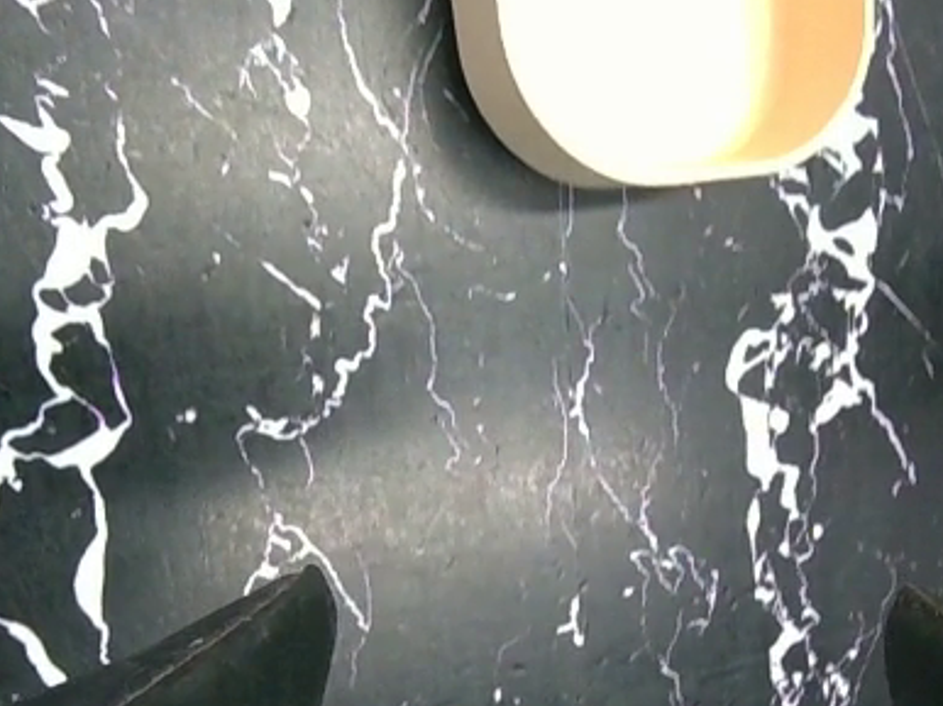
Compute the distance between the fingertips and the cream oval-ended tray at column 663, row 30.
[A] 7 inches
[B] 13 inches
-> A
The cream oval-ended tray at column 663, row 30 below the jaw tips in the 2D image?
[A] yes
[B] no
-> B
